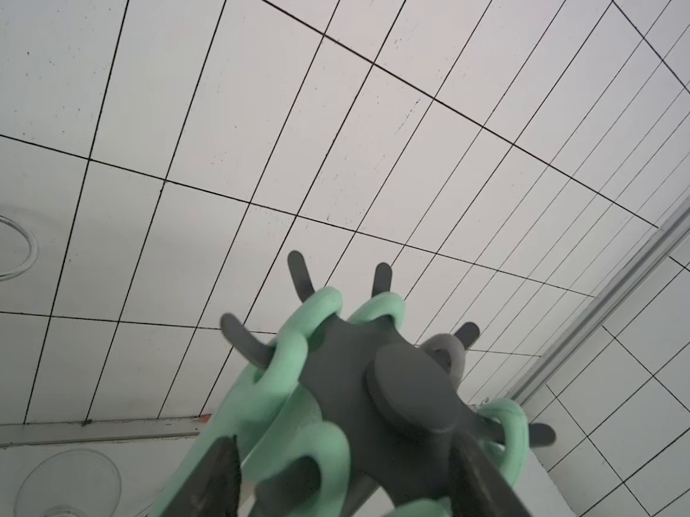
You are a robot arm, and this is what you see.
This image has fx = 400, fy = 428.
The spot at (420, 82) vs the spot at (649, 266): is the first one farther from the camera? Answer yes or no.
=> No.
Can you see whether the spot at (300, 135) or the spot at (606, 77) is farther from the camera?
=> spot at (606, 77)
Can you measure the spot at (683, 31) to the spot at (420, 82)? (in inches)
=> 13.3
